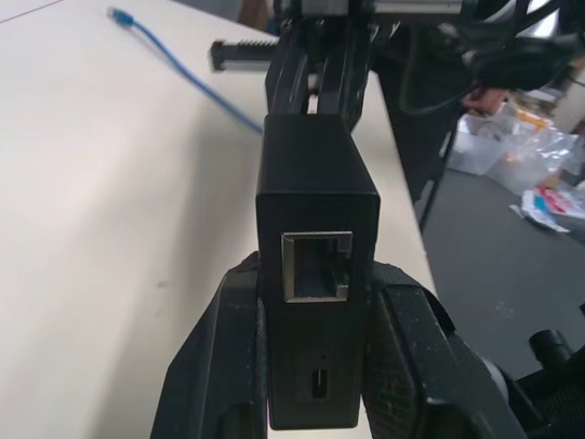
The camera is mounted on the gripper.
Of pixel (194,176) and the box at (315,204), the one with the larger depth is pixel (194,176).
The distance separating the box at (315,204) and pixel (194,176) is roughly 22 cm.
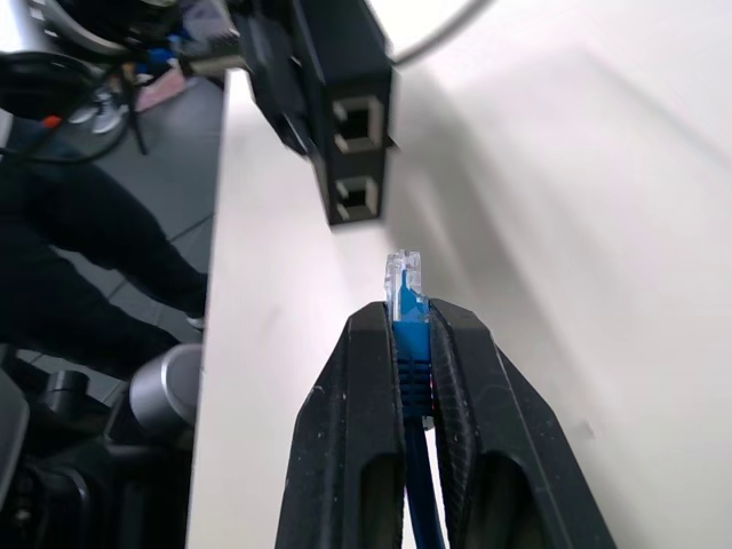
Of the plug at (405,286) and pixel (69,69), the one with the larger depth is pixel (69,69).
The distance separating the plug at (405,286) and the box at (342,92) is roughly 5 cm.
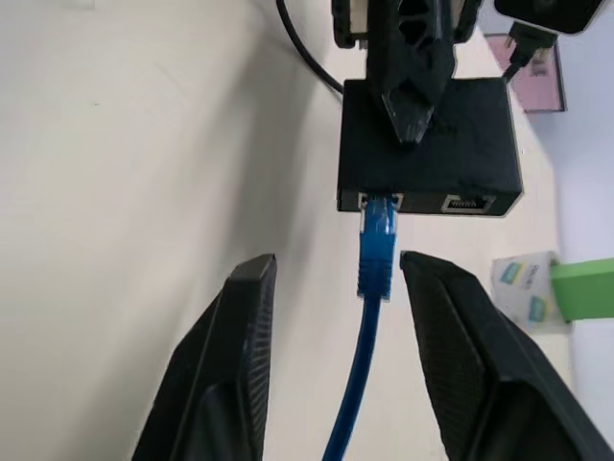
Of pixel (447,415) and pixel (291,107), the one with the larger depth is pixel (291,107).
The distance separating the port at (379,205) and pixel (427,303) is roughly 5 cm.
